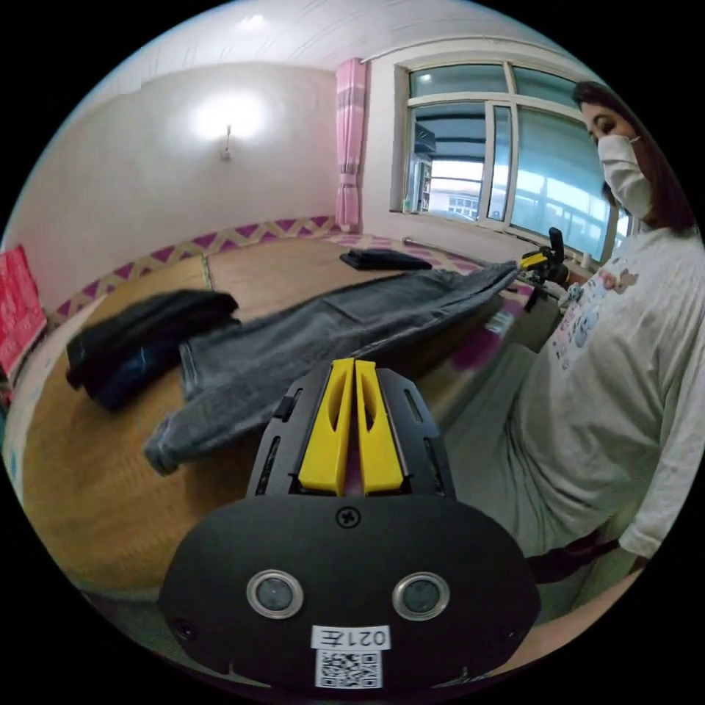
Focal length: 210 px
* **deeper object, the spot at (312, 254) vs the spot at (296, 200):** the spot at (296, 200)
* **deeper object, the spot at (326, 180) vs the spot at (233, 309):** the spot at (326, 180)
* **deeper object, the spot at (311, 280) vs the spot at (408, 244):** the spot at (408, 244)
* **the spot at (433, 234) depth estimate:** 4.8 ft
